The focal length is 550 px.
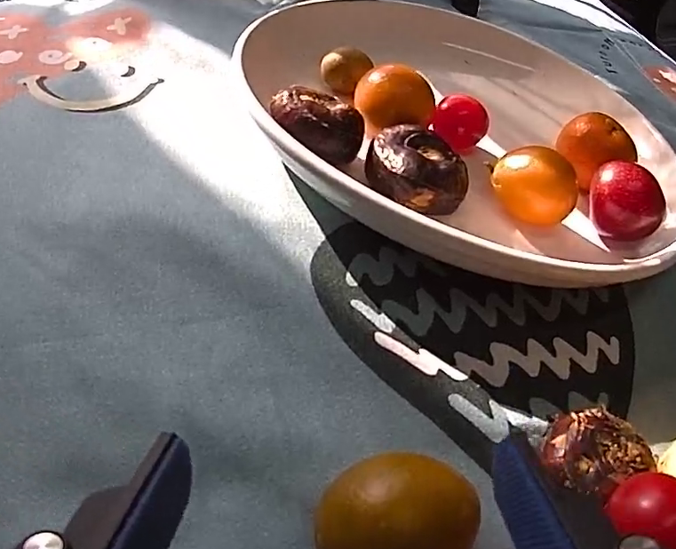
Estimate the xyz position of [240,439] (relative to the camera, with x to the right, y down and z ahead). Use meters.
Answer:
(-0.028, 0.048, 0.152)

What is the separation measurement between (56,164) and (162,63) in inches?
4.38

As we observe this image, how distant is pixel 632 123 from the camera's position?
31.2 cm

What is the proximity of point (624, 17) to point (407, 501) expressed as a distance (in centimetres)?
141.8

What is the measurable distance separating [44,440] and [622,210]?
0.804ft

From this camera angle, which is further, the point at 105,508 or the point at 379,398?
the point at 379,398

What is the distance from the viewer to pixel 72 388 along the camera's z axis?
0.151 meters

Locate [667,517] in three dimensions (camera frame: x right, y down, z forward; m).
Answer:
(0.085, 0.062, 0.112)

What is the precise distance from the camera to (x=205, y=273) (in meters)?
0.192

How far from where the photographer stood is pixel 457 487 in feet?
0.406

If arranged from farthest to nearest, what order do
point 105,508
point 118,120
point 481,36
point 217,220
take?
point 481,36, point 118,120, point 217,220, point 105,508

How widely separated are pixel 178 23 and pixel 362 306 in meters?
0.250

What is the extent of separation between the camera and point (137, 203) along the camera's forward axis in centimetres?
20.9

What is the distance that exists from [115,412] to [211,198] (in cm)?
10.1

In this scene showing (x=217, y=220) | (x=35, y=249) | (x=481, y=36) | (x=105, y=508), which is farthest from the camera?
(x=481, y=36)

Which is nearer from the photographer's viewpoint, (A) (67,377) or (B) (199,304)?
(A) (67,377)

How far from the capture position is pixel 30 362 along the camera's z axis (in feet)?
0.500

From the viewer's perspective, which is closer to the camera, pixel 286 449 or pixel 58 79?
pixel 286 449

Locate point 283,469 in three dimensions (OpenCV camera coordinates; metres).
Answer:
(-0.016, 0.055, 0.148)

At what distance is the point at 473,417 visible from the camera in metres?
0.170

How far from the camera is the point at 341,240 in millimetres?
216

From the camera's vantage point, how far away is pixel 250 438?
0.153m

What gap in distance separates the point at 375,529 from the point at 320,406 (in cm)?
5.8
